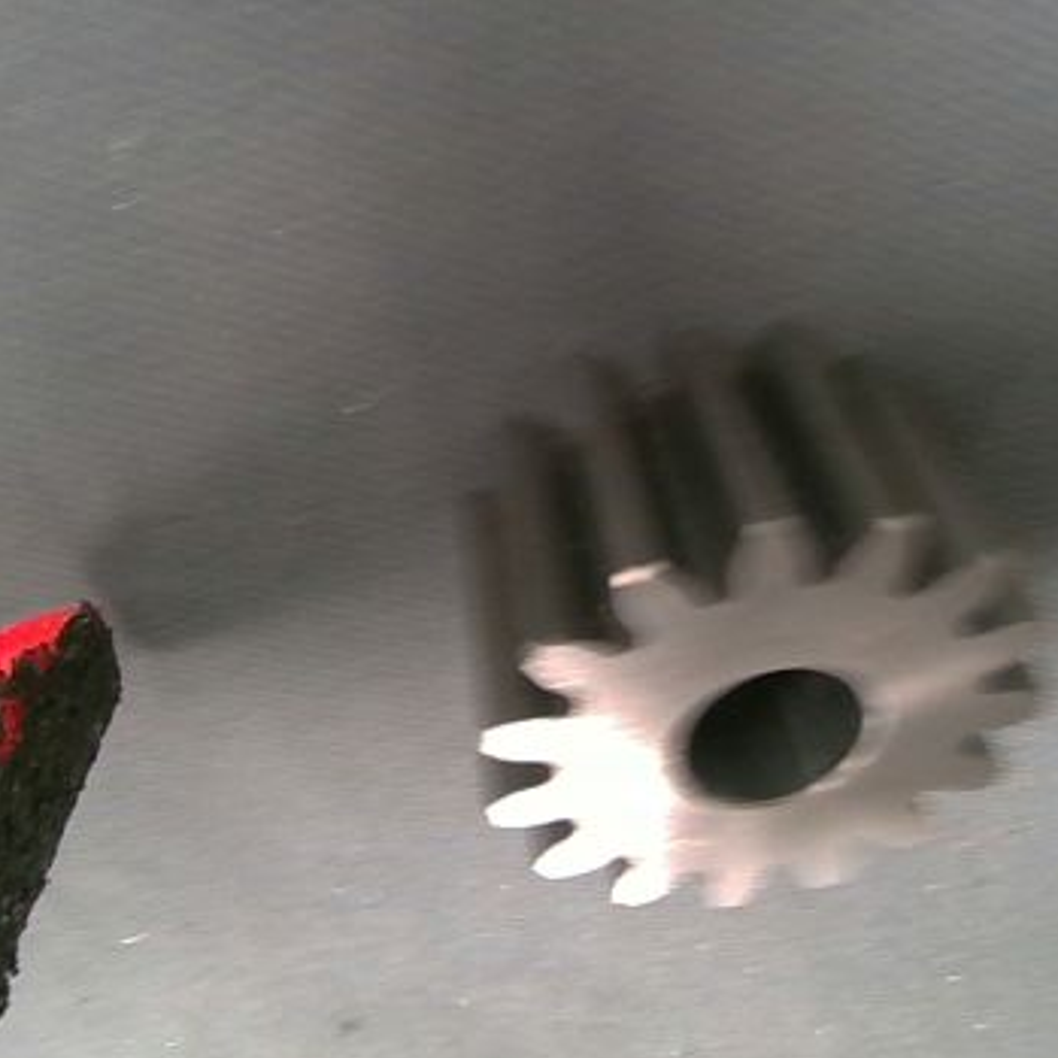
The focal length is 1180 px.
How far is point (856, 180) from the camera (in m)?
0.09
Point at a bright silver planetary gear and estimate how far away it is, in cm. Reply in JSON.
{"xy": [765, 629], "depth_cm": 7.9}
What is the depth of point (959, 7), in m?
0.08
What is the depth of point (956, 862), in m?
0.14
